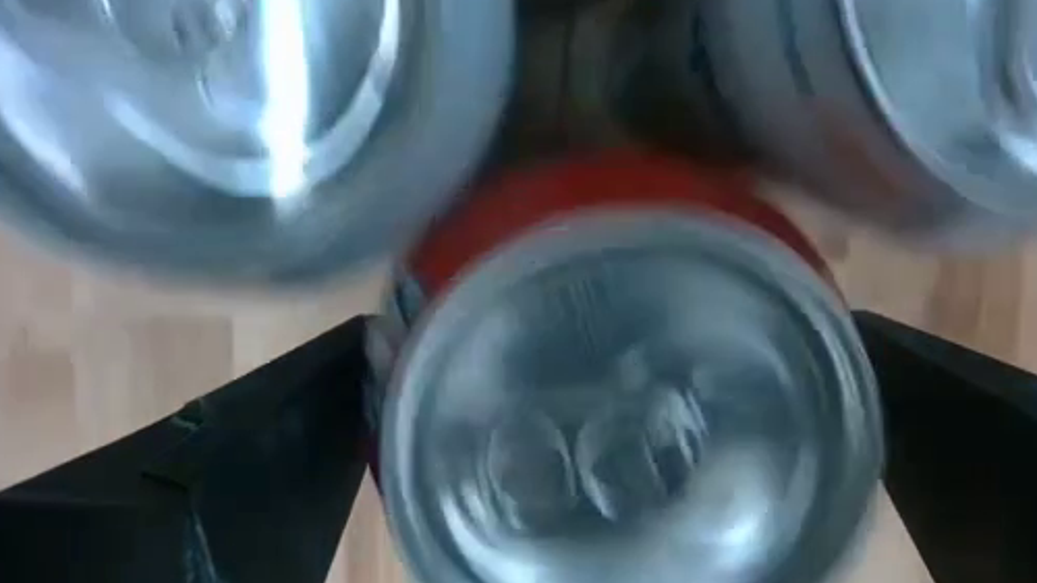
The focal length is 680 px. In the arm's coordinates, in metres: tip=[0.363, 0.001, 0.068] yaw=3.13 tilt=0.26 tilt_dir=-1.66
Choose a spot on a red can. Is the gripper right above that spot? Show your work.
Red can: pixel (631, 449)
Spot straight below the gripper: (629, 350)
Gap right in the picture ~ -0.004 m
Gap up in the picture ~ -0.001 m
Picture right, in the arm's axes = (cos(yaw), sin(yaw)) = (cos(3.13), sin(3.13)) = (-1.000, 0.012)
Picture up, in the arm's axes = (-sin(yaw), cos(yaw)) = (-0.012, -1.000)
Move = gap right * picture right + gap up * picture up = -0.004 * (-1.000, 0.012) + (-0.001) * (-0.012, -1.000) = (0.004, 0.001) m
Goal = tip + move = (0.363, 0.001) + (0.004, 0.001) = (0.367, 0.002) m
Length of the move = sqrt(0.004**2 + 0.001**2) = 0.004 m
Lined up (within 0.02 m)? 0.004 < 0.02, so yes
